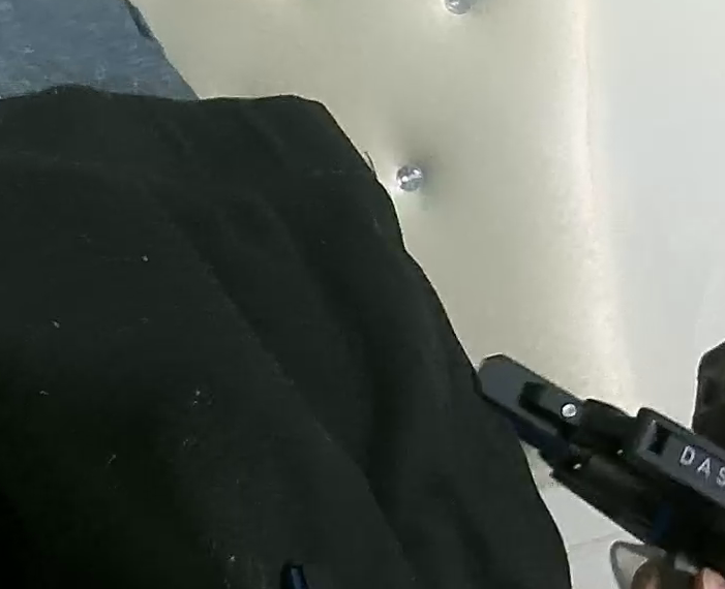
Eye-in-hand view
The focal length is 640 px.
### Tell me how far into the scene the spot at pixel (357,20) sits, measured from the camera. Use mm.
~460 millimeters

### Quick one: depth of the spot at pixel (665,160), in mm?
~404 millimeters

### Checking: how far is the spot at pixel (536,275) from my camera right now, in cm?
~43.4 centimeters

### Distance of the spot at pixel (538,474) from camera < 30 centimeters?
No

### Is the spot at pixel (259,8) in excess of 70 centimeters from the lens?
No

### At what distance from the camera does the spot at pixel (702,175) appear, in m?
~0.394 meters

